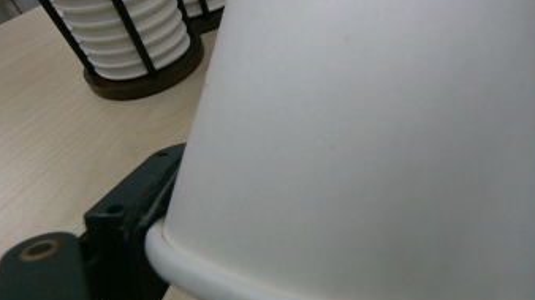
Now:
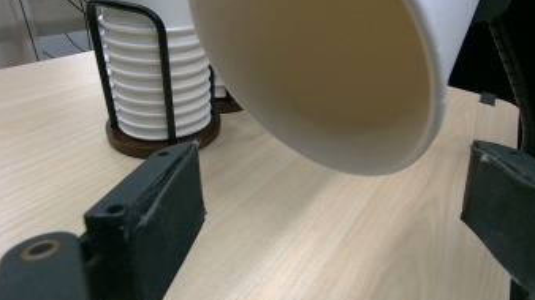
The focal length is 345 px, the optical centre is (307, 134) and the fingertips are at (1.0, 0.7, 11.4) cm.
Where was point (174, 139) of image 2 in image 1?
[155, 73]
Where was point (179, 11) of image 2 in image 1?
out of view
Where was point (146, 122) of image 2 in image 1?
[118, 60]
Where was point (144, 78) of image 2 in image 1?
[98, 10]
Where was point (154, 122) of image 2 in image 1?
[126, 58]
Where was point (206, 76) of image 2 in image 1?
out of view
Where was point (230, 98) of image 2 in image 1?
[208, 14]
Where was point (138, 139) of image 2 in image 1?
[118, 81]
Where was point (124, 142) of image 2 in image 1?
[105, 87]
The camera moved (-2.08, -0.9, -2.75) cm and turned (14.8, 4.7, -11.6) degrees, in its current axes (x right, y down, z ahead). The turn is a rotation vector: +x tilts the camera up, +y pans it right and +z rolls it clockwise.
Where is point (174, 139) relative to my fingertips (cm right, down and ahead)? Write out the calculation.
Same point in image 1: (155, 73)
Lens distortion: small
With the camera's turn undone = (155, 73) rotated by (-14.8, -4.7, 11.6) degrees = (131, 129)
Shift in x = 131 - 174 = -43 px
Pixels from centre = 131 - 307 = -176 px
Depth = (focal length * move right - pixels from centre * move ahead) / shift = (345 * (-2.08) - (-176) * (-2.75)) / (-43) = (-717.6 - 484) / (-43) = -1201.6 / (-43) = 27.9 cm
Right of the camera = (x - centre x) * depth / focal length = (174 - 307) * 27.9 / 345 = -10.8 cm
Down from the camera = (y - centre y) * depth / focal length = (139 - 134) * 27.9 / 345 = 0.4 cm
From the fingertips = (right, down, depth) - fingertips = (-10.8, 0.4, 27.9) - (1.0, 0.7, 11.4) = (-11.8, -0.3, 16.5) cm
If I closed now, would that point be between the fingertips? no
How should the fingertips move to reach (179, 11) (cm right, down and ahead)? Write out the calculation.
Same point in image 1: out of view, so can't triangulate
Estimated depth ≈ 24.6 cm
Right of the camera = (x - centre x) * depth / focal length = (179 - 307) * 24.6 / 345 = -9.1 cm
Down from the camera = (y - centre y) * depth / focal length = (11 - 134) * 24.6 / 345 = -8.8 cm
From the fingertips = (right, down, depth) - fingertips = (-9.1, -8.8, 24.6) - (1.0, 0.7, 11.4) = (-10.1, -9.5, 13.2) cm
If I closed now, would that point be between the fingertips? no
